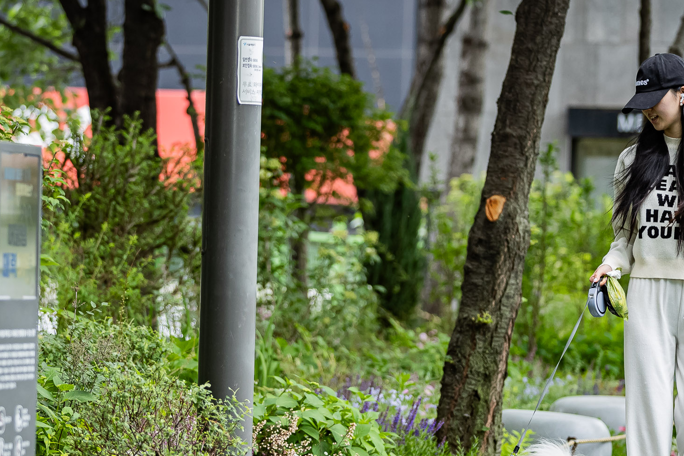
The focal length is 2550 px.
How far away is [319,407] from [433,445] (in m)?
1.18

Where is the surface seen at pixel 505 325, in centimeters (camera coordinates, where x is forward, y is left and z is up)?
(1445, -93, -56)

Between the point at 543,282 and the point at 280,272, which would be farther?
the point at 543,282

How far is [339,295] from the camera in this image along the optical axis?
23.4 metres

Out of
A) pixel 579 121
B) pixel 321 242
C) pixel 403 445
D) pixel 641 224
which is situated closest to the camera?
pixel 641 224

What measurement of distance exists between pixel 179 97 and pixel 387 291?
22.2m

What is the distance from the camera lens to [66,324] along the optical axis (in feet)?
45.2

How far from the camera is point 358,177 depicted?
2514 cm

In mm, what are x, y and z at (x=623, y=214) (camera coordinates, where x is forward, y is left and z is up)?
(11007, -1216, 57)

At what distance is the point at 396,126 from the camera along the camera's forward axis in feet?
87.4

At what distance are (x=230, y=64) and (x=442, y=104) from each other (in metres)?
28.2

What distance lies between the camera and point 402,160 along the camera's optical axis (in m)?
25.9

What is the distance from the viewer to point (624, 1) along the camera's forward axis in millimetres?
37202

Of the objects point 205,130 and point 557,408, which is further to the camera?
point 557,408

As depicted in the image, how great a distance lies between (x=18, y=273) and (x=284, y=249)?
14.9m

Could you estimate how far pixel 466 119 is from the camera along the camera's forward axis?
30734mm

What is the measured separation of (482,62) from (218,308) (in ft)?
69.1

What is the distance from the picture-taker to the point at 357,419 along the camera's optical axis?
42.9ft

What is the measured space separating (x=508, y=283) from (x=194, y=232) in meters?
4.83

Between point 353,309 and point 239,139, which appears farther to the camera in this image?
point 353,309

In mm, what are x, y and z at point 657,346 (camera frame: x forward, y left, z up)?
(10804, -1339, -501)

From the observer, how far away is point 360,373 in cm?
1808

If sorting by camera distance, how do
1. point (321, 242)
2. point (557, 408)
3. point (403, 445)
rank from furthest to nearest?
point (321, 242), point (557, 408), point (403, 445)
